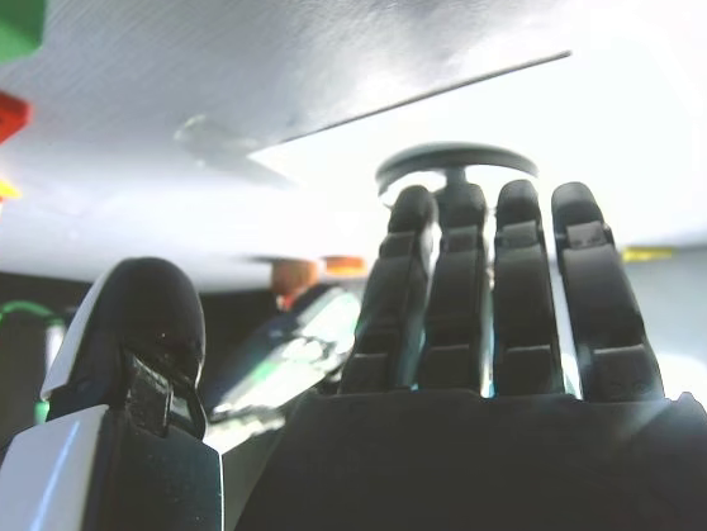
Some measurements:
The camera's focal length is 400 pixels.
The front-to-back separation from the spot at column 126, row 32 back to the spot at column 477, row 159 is 3.2 inches.
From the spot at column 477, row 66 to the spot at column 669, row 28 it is 2.7 inches.
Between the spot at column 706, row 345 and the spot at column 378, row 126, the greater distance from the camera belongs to the spot at column 706, row 345.
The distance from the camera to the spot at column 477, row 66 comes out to 6.2 inches.
